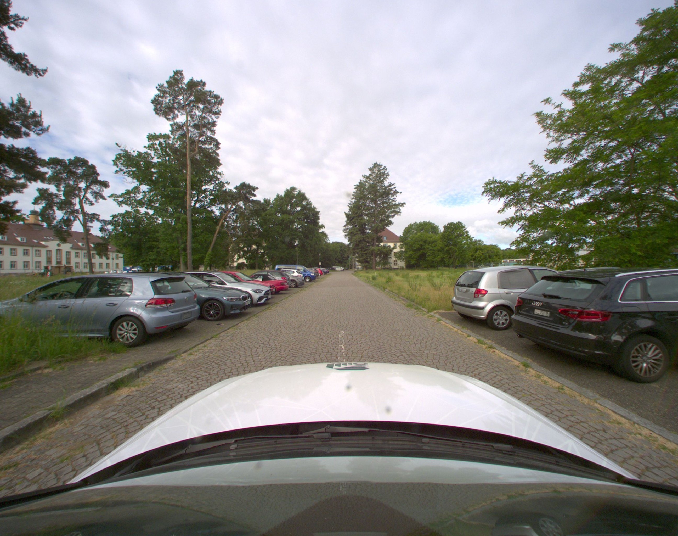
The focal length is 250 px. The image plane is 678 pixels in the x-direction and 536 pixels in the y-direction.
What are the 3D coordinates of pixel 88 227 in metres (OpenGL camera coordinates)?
(-47.89, 7.24, -47.56)

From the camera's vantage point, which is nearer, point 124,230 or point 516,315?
point 516,315

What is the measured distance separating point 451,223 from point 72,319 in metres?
62.2

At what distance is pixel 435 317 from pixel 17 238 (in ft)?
406

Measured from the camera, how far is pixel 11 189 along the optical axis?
229 inches

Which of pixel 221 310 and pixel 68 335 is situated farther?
pixel 221 310

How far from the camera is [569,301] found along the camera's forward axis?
3.61 metres

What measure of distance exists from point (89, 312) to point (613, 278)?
8.70 meters

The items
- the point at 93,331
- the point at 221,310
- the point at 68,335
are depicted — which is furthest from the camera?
the point at 221,310

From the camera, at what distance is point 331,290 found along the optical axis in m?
16.9

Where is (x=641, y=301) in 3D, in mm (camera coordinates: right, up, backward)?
(3965, -461, -3377)

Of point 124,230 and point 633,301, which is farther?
point 124,230

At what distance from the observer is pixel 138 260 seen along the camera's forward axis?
66.8 m

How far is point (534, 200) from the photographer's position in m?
9.56

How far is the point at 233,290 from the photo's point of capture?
27.1 feet

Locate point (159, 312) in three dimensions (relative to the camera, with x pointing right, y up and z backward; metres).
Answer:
(-3.79, -0.94, -5.23)

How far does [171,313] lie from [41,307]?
1862mm

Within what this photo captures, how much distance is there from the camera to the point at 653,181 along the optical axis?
6176 mm

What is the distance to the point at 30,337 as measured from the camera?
3789mm

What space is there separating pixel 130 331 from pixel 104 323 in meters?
0.49

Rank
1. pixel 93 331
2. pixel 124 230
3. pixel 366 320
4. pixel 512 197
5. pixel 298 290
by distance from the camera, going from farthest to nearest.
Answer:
pixel 124 230 → pixel 298 290 → pixel 512 197 → pixel 366 320 → pixel 93 331

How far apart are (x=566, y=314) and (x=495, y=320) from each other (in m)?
2.44

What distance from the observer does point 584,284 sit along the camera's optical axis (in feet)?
12.1
